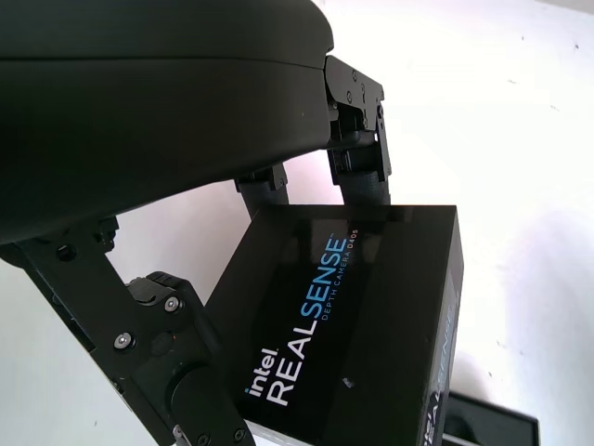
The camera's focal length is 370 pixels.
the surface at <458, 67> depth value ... 32.7cm
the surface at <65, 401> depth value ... 21.5cm
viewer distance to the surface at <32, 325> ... 23.2cm
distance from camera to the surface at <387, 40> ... 34.7cm
